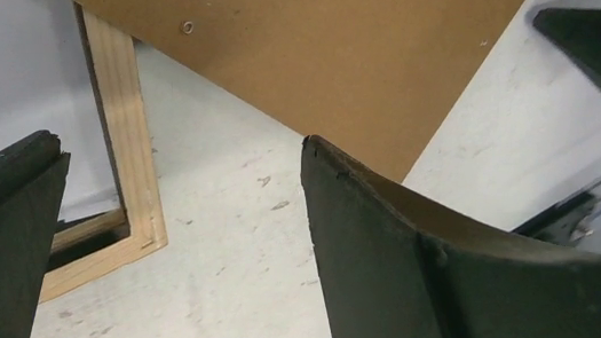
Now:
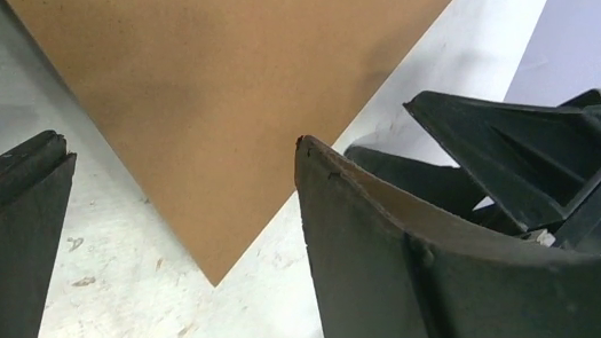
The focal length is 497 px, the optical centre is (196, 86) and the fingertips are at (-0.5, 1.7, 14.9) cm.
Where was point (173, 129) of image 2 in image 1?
[320, 86]
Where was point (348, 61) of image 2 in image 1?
out of view
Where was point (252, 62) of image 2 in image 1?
[380, 6]
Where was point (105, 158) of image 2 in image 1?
[269, 121]
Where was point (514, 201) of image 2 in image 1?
out of view
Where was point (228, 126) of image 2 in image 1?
[373, 66]
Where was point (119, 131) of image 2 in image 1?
[272, 103]
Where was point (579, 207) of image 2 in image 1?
out of view
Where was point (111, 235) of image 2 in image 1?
[292, 169]
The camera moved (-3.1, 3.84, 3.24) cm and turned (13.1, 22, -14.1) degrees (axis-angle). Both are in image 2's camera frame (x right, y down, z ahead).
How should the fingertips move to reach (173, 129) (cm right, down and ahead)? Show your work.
Same point in image 1: (320, 86)
Lens distortion: small
Corrected for the turn = (320, 86) rotated by (-13.1, -22, 14.1) degrees = (110, 208)
Parallax in y = 208 − 129 = 79 px
Pixels from centre = 208 − 86 = 122 px
Depth = (focal length × move down − pixels from centre × move ahead) / parallax = (497 × 3.84 − 122 × 3.24) / 79 = (1908.48 − 395.28) / 79 = 1513.2 / 79 = 19.2 cm
Right of the camera = (x − centre x) × depth / focal length = (173 − 196) × 19.2 / 497 = -0.9 cm
Down from the camera = (y − centre y) × depth / focal length = (129 − 86) × 19.2 / 497 = 1.7 cm
From the fingertips = (right, down, depth) − fingertips = (-0.9, 1.7, 19.2) − (-0.5, 1.7, 14.9) = (-0.4, 0.0, 4.3) cm
If I closed now, would that point be between the fingertips? no
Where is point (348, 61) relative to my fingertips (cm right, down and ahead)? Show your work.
Same point in image 1: out of view, so can't triangulate
Estimated depth ≈ 27.5 cm
Right of the camera = (x − centre x) × depth / focal length = (348 − 196) × 27.5 / 497 = 8.4 cm
Down from the camera = (y − centre y) × depth / focal length = (61 − 86) × 27.5 / 497 = -1.4 cm
From the fingertips = (right, down, depth) − fingertips = (8.4, -1.4, 27.5) − (-0.5, 1.7, 14.9) = (8.9, -3.1, 12.6) cm
If I closed now, would that point be between the fingertips? no
